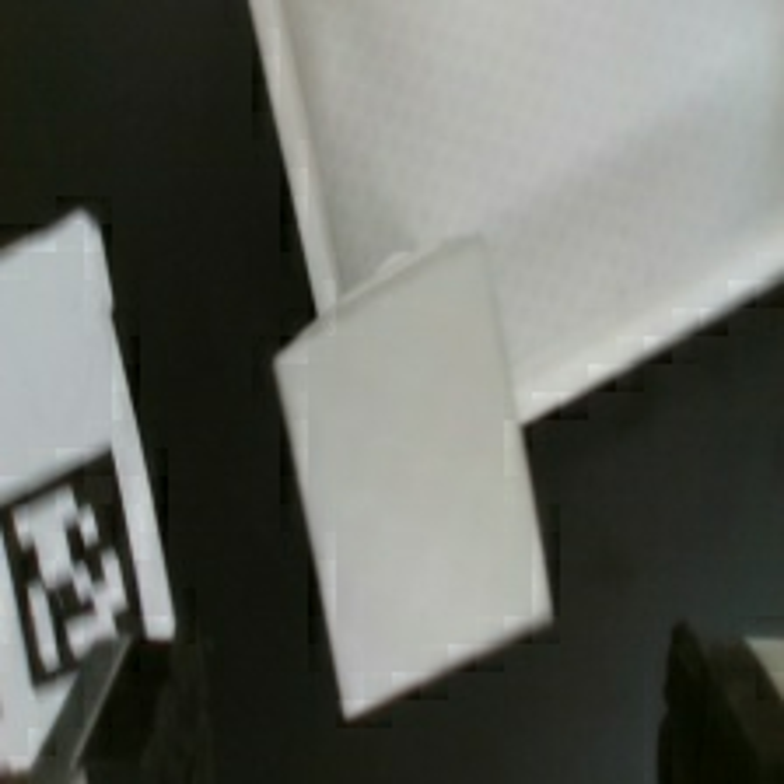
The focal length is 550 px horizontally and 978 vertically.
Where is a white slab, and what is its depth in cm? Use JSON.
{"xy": [414, 474], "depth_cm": 7.7}
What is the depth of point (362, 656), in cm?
7.8
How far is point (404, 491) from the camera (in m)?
0.077
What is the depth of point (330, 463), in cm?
7.7
